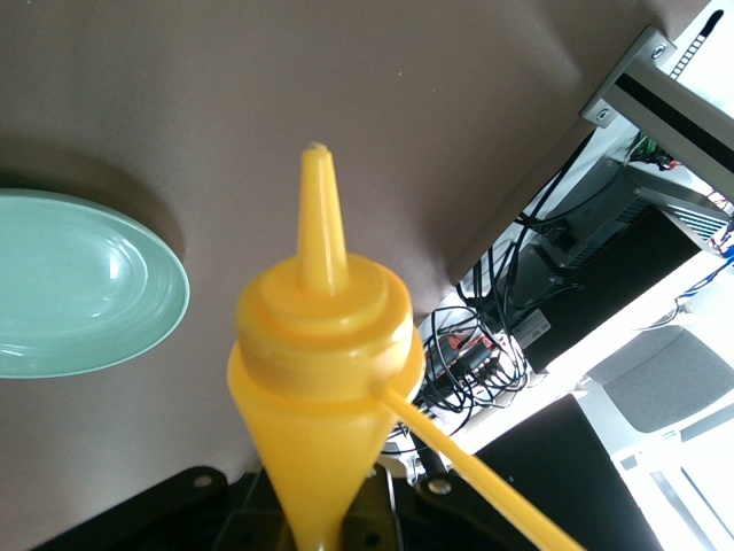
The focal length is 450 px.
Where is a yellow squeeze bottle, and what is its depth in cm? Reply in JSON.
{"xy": [327, 362], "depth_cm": 8.5}
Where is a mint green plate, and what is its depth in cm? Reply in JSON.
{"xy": [95, 289], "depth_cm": 35.5}
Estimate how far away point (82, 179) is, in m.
0.286
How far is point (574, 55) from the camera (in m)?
0.356
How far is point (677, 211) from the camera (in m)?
0.488
